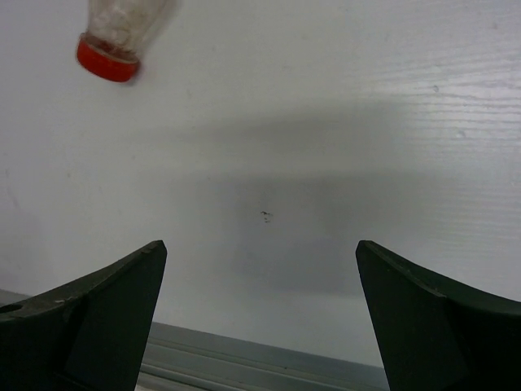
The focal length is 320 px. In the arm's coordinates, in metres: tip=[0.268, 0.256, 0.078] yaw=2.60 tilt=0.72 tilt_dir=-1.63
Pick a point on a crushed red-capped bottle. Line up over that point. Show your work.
Crushed red-capped bottle: pixel (112, 44)
Going straight down, the gripper lands at: (309, 204)
Offset right in the picture ≈ -0.139 m
Offset up in the picture ≈ 0.115 m
Picture right, in the arm's axes = (cos(yaw), sin(yaw)) = (cos(2.60), sin(2.60)) = (-0.857, 0.516)
Picture up, in the arm's axes = (-sin(yaw), cos(yaw)) = (-0.516, -0.857)
Move = offset right · picture right + offset up · picture up = -0.139 · (-0.857, 0.516) + 0.115 · (-0.516, -0.857) = (0.060, -0.170) m
Target = tip + move = (0.268, 0.256) + (0.060, -0.170) = (0.328, 0.086) m
Distance to move = √(0.060² + (-0.170)²) = 0.180 m
Already lined up (within 0.02 m)? 0.180 ≥ 0.02, so no
